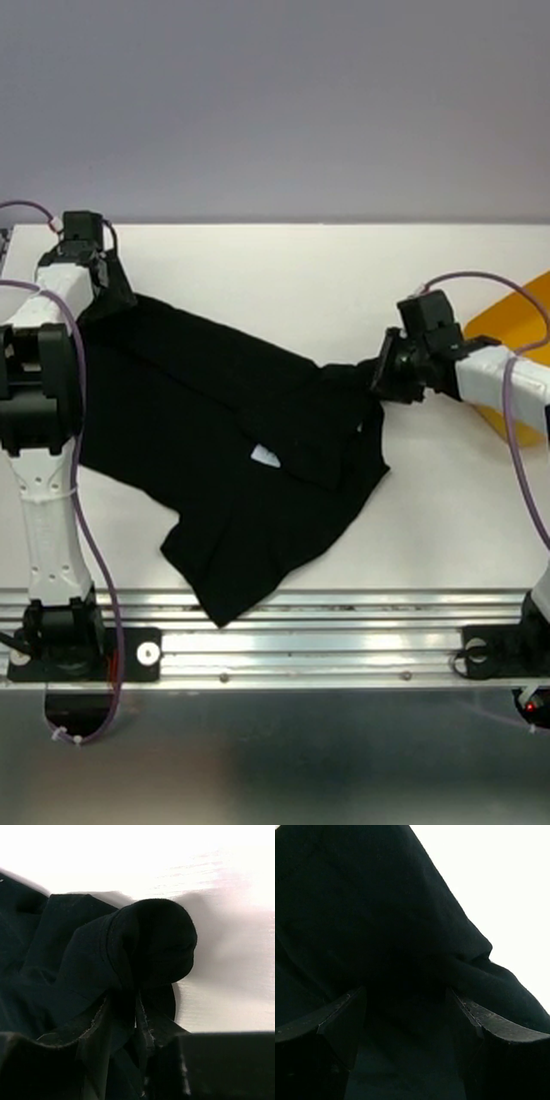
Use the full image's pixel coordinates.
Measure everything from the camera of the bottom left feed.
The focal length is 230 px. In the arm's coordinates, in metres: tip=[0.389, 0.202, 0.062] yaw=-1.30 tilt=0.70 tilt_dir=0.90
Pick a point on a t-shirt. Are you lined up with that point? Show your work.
T-shirt: at (148, 939)
Going straight down, the gripper lands at: (124, 993)
Gap right in the image ~ 0.015 m
Gap up in the image ~ 0.036 m
Image right, in the arm's axes = (cos(yaw), sin(yaw)) = (cos(-1.30), sin(-1.30)) = (0.267, -0.964)
Image up, in the arm's axes = (-sin(yaw), cos(yaw)) = (0.964, 0.267)
Move = gap right * image right + gap up * image up = 0.015 * (0.267, -0.964) + 0.036 * (0.964, 0.267) = (0.039, -0.005) m
Goal = tip + move = (0.389, 0.202) + (0.039, -0.005) = (0.428, 0.197) m
Distance to move = sqrt(0.039**2 + (-0.005)**2) = 0.039 m
Lined up (within 0.02 m)? 0.039 >= 0.02, so no
